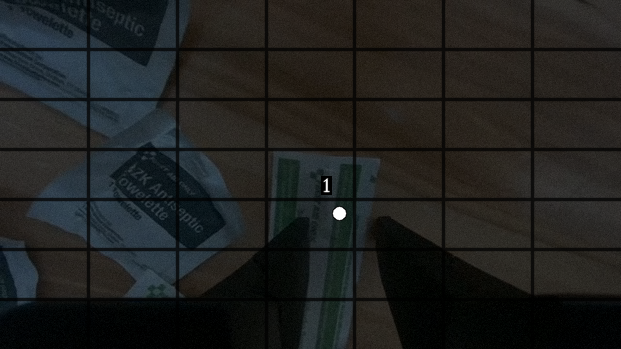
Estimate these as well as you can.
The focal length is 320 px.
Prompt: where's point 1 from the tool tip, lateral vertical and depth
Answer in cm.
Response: 0.3 cm to the left, then 0.8 cm up, then 0.3 cm back

